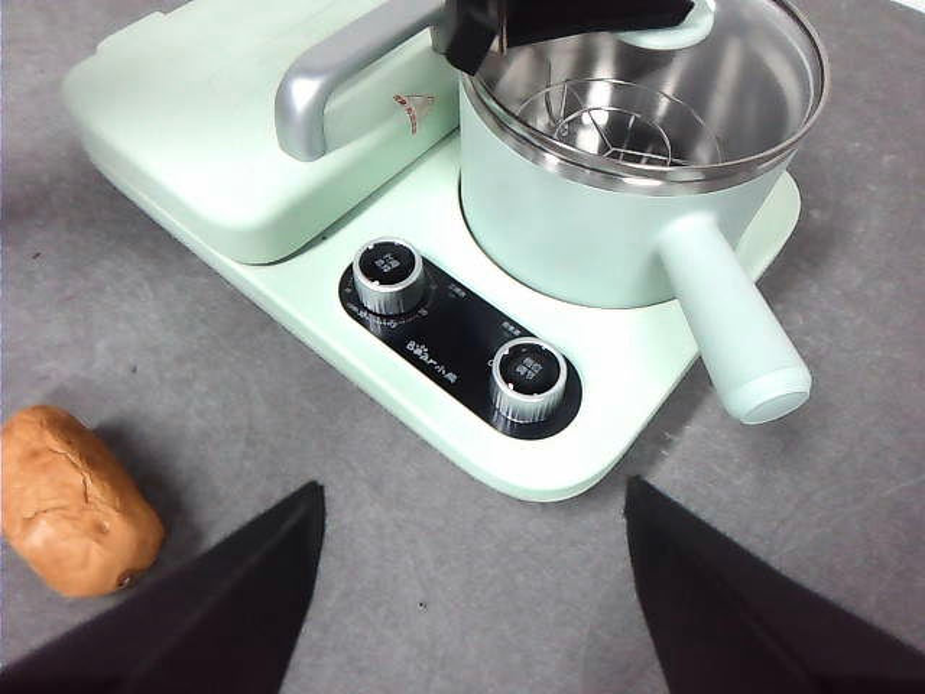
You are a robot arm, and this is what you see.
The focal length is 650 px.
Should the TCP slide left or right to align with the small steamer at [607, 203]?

right

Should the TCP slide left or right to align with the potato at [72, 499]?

left

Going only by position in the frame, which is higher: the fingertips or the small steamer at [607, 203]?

the small steamer at [607, 203]

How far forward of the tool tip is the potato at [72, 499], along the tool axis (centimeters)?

13.0

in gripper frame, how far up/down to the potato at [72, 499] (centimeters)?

down by 8.9

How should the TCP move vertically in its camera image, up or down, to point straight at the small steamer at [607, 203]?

up

